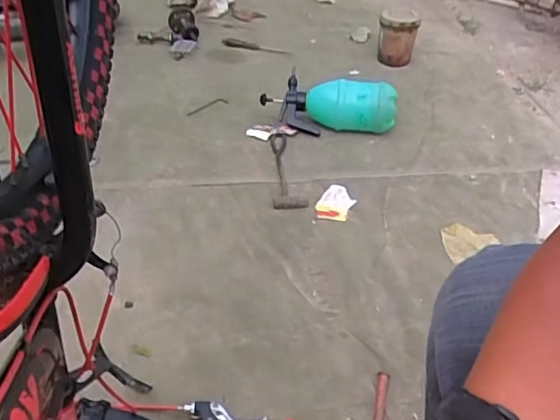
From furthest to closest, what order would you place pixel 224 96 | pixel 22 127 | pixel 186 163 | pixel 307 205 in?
pixel 224 96
pixel 186 163
pixel 307 205
pixel 22 127

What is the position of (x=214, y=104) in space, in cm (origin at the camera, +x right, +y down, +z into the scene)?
(-17.8, -28.7, 149.8)

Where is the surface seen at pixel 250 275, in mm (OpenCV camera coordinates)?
(-56, 126, 1022)

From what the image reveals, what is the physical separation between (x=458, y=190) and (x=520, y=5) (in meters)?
0.952

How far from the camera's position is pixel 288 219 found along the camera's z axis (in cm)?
112.1

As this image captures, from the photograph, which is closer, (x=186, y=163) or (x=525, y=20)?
(x=186, y=163)

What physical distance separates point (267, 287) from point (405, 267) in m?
0.268

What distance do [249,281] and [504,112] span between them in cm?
87.1

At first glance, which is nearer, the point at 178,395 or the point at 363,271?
the point at 178,395

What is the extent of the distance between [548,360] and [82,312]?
0.784 meters

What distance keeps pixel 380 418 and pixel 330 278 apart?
297 millimetres

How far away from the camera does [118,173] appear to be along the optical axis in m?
1.256

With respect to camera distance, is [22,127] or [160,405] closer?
[22,127]

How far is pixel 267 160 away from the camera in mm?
1277

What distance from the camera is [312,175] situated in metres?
1.247

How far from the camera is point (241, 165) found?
1263 mm

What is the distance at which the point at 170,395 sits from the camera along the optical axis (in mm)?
775

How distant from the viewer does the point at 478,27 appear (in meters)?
1.780

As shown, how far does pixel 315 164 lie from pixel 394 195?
21.5 cm

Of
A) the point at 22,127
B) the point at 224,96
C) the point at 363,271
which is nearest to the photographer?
the point at 22,127

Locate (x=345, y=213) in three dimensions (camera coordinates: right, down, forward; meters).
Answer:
(0.141, 0.008, 1.148)

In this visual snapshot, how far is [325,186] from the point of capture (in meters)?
1.201

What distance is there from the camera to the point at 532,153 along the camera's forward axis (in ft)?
4.287
